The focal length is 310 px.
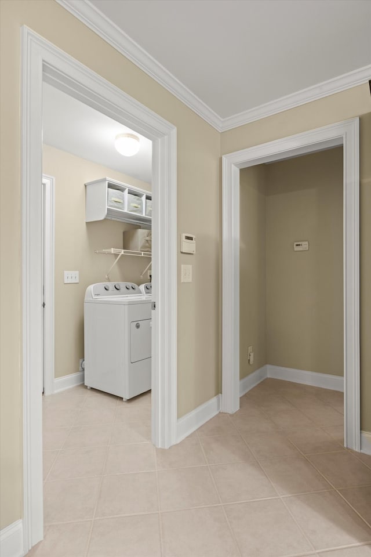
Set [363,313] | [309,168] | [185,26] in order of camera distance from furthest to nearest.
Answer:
[309,168] → [363,313] → [185,26]

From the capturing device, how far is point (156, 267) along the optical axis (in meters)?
2.04

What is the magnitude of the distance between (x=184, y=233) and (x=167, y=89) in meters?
0.94

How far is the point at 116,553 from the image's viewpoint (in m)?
1.24

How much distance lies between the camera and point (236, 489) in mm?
1622

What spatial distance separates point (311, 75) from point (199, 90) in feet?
2.41

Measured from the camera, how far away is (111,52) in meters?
1.65

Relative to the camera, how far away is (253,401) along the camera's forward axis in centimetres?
280

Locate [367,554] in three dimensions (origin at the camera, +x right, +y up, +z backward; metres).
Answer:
(0.73, -1.10, -1.24)

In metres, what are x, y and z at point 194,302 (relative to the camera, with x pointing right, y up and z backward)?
(0.07, -0.18, -2.30)

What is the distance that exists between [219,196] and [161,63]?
1028 millimetres

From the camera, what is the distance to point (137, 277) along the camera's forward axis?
408cm

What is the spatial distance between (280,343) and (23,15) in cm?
327

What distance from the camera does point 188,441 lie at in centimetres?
212

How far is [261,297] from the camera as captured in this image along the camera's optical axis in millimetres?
3400

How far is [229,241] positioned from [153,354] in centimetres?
108

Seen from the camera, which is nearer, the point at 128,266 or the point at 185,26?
the point at 185,26

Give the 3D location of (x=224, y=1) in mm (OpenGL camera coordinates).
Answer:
(183, 1292, -1453)

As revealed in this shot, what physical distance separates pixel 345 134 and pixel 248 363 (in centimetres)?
214

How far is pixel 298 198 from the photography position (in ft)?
10.9

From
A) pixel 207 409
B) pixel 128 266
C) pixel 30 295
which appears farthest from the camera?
pixel 128 266

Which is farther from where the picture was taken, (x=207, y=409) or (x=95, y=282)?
(x=95, y=282)

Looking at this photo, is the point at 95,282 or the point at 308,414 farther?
the point at 95,282
